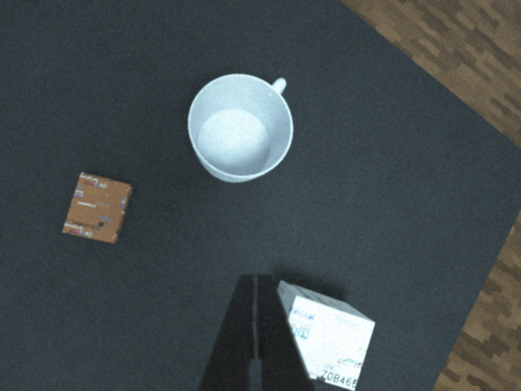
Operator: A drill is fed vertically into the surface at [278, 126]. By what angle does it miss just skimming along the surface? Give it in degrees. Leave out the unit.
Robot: 3
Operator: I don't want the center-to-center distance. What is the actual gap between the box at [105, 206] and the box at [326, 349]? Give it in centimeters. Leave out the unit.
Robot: 19
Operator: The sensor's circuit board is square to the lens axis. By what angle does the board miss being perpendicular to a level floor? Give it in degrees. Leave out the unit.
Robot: 79
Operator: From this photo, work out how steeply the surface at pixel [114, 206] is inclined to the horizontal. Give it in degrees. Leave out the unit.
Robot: 0
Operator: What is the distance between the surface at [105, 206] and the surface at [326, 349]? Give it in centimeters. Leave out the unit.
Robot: 27
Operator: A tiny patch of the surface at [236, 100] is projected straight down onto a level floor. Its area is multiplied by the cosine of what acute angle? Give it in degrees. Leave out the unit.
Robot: 86
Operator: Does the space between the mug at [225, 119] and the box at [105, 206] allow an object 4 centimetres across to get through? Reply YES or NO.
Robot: YES.
